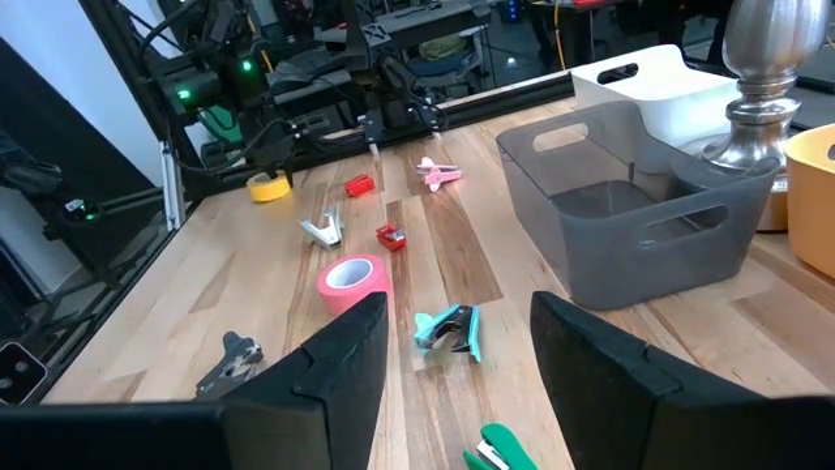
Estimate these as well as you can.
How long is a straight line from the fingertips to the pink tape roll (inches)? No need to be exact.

11

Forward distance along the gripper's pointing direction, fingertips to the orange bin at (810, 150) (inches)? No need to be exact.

7

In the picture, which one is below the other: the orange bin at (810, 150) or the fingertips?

the fingertips

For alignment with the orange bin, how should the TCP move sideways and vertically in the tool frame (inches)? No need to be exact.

right by 9, up by 0

